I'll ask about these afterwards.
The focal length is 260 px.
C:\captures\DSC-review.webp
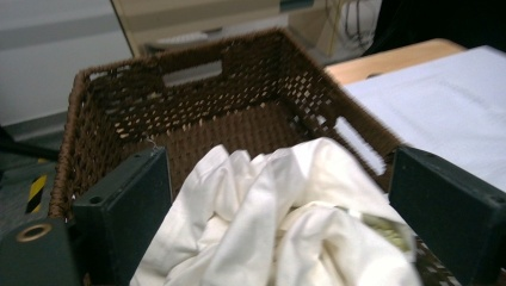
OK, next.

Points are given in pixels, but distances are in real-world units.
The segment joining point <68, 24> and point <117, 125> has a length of 114 cm.
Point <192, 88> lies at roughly 37 cm from the camera.
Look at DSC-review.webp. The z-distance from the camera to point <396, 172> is 9 cm.
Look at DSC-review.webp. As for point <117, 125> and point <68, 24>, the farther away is point <68, 24>.
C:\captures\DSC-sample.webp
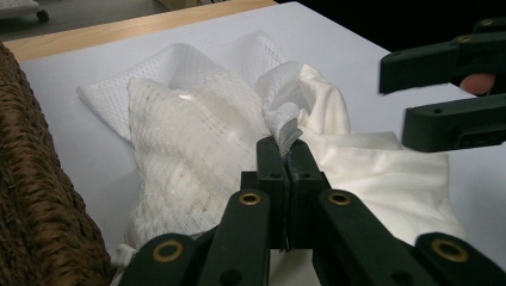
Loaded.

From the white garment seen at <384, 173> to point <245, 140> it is 8 cm.
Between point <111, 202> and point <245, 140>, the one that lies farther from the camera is point <111, 202>.
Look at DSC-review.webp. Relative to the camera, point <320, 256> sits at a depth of 19 cm.
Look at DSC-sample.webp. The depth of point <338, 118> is 18 cm.
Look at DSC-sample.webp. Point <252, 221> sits 6 cm from the camera.
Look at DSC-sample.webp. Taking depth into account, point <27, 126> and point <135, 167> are 12 cm apart.
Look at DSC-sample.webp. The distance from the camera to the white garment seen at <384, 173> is 14 cm.
